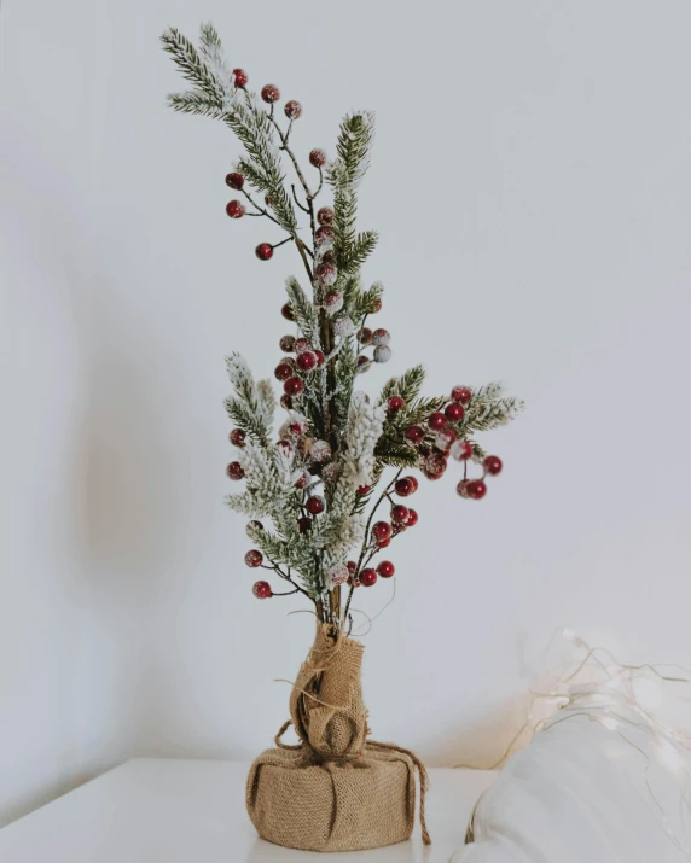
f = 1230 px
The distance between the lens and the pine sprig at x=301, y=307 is 78 cm.
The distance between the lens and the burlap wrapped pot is 77 cm.
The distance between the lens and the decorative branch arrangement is 78 cm.
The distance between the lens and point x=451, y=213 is 100 cm.
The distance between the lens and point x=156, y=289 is 101 cm.
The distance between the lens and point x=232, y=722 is 98 cm.
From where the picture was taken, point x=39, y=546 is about 90 cm away.
